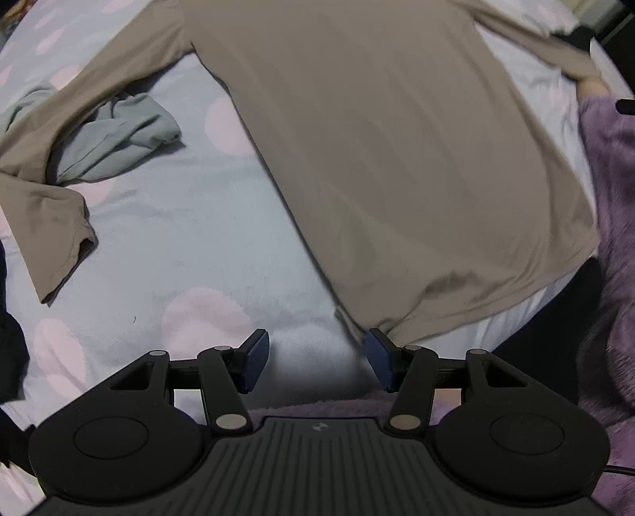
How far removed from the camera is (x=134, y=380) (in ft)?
0.248

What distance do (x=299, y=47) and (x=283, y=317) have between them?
23.8cm

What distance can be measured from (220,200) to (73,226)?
0.127 metres

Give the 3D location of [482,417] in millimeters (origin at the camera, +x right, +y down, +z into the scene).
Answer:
(37, 35, 55)

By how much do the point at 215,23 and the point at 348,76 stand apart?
15.7 cm

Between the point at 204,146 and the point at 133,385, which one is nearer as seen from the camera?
the point at 133,385

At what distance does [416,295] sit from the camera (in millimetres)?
196

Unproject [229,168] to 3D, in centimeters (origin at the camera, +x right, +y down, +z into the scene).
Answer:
(-6.5, -7.1, 19.5)

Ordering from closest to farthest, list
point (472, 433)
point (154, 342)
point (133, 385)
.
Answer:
1. point (472, 433)
2. point (133, 385)
3. point (154, 342)

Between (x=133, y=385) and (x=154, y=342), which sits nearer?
(x=133, y=385)

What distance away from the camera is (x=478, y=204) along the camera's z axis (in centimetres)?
21.6

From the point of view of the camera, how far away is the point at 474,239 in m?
0.210

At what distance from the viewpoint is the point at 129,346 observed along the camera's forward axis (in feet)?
0.553

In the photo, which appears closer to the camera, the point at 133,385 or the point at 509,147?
the point at 133,385

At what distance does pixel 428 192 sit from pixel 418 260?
2.18 inches

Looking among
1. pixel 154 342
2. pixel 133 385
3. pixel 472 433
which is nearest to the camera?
pixel 472 433

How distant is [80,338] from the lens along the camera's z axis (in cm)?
16.2

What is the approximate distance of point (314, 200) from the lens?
7.77 inches

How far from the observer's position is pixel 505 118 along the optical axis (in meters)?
0.237

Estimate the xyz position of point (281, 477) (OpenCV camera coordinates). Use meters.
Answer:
(-0.007, 0.038, 0.044)

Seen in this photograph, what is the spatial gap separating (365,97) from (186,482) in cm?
26.1

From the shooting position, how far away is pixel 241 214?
0.191 metres

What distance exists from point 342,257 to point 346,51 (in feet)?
0.649
